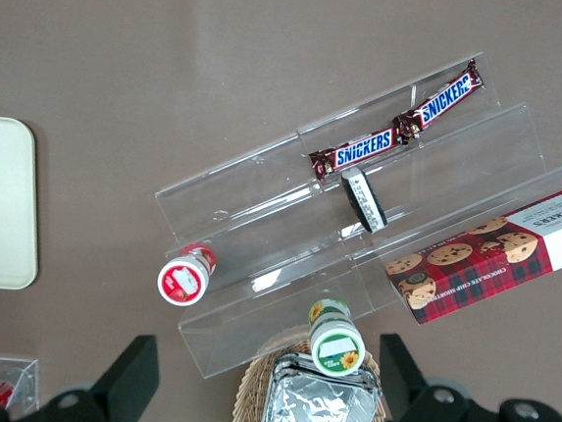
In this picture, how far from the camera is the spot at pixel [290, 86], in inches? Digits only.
21.9
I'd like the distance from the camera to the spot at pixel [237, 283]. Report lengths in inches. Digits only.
23.5
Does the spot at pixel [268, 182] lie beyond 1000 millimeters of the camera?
no
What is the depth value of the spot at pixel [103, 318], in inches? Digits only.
24.4
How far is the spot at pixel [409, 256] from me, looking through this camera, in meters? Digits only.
0.457
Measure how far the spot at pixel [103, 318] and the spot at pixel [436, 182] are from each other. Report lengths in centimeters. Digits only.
55.0
